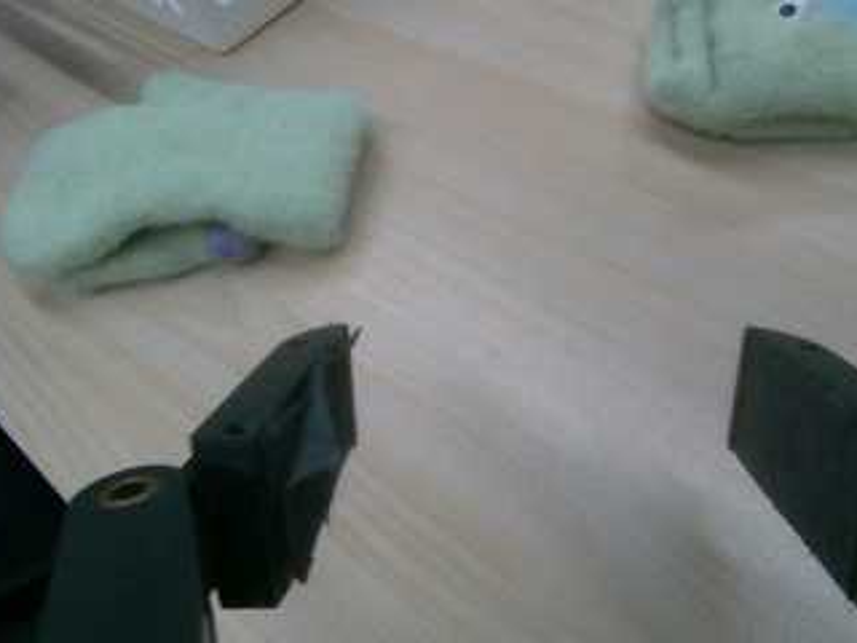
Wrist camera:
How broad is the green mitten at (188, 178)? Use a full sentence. For the green mitten at (188, 178), the width is 111 millimetres.
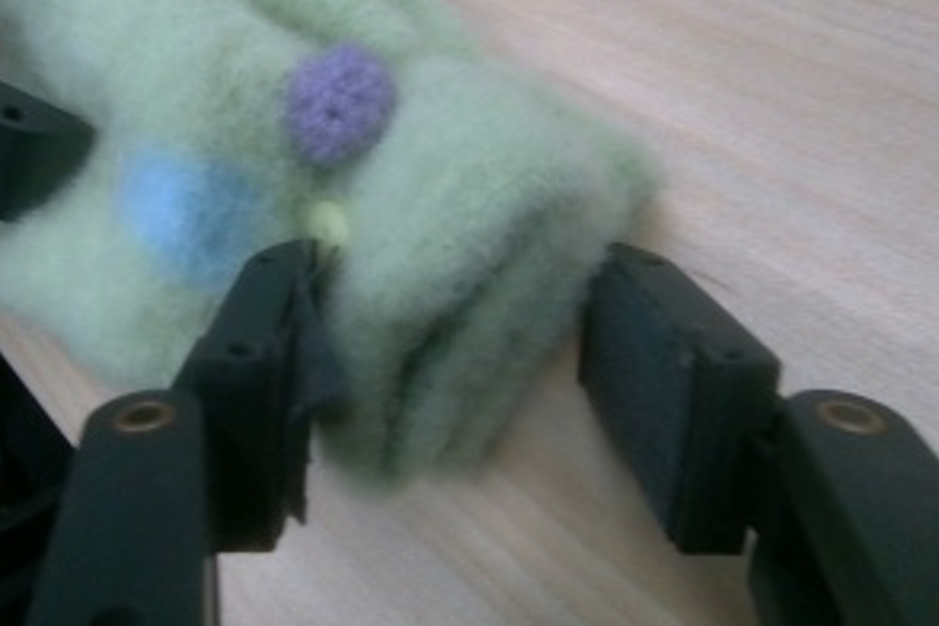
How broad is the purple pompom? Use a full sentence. For the purple pompom, the width is 16 millimetres.
